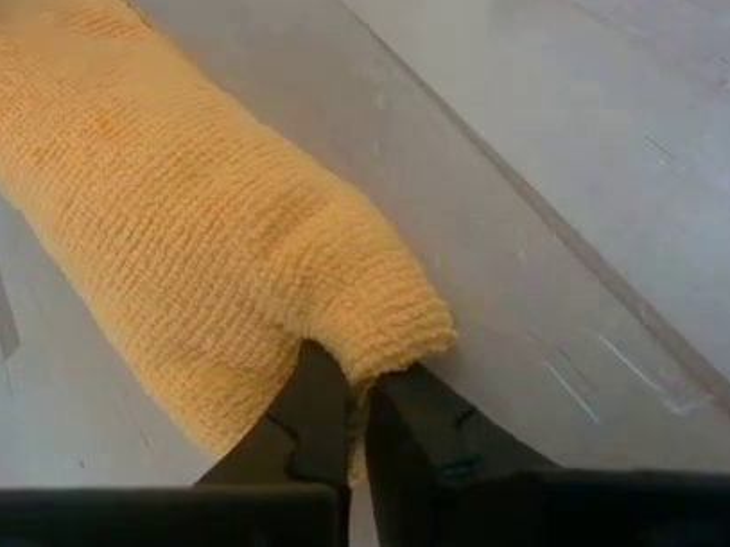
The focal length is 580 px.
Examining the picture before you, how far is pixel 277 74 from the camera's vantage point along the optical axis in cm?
13.0

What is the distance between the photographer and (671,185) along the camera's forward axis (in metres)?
0.094

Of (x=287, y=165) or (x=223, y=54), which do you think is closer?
(x=287, y=165)

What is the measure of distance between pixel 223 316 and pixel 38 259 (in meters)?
0.085

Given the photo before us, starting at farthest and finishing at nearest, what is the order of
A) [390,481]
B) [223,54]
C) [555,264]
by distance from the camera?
[223,54]
[555,264]
[390,481]

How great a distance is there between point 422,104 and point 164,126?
0.165 feet

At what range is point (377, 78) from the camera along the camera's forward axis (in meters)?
0.119

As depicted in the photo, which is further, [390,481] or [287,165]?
[287,165]

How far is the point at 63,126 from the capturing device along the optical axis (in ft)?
0.364

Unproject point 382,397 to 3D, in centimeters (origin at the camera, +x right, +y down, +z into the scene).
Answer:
(0.2, 1.7, 8.3)

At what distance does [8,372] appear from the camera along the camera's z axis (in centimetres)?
14.4

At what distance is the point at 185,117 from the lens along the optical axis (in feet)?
0.360

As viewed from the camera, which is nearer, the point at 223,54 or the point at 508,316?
the point at 508,316

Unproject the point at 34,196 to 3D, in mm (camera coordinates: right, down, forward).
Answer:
(-68, -16, 112)

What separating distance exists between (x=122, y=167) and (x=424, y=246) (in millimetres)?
58

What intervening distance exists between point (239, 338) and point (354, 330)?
2.2cm

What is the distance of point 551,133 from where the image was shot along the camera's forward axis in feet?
0.338

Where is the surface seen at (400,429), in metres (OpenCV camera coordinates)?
(0.004, 0.019, 0.073)

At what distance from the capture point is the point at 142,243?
0.101 meters

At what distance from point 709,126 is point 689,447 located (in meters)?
0.047

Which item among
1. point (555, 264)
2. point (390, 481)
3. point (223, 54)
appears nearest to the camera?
point (390, 481)

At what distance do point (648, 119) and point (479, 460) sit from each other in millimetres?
64

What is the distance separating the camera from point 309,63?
12.7 centimetres
